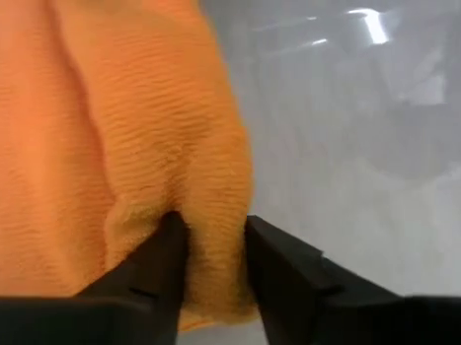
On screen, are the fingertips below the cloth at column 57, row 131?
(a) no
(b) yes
(b)
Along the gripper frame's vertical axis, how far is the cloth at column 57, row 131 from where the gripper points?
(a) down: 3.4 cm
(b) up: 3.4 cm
(b)
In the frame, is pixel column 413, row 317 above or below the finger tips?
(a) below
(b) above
(a)
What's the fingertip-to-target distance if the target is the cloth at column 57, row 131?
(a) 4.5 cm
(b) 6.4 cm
(b)
